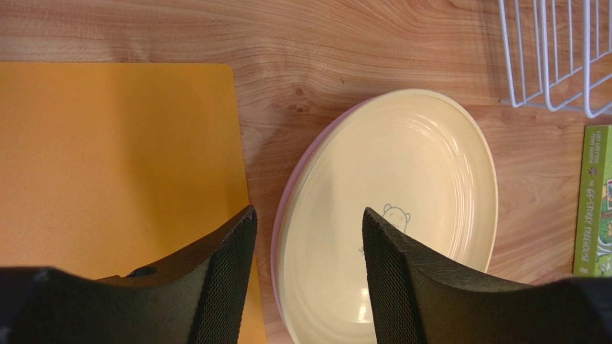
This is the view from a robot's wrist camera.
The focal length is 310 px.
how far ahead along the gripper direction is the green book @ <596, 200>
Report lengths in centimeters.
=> Around 14.0 centimetres to go.
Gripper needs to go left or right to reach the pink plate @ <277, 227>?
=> Left!
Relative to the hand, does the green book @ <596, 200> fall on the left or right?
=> Right, as far as I can tell.
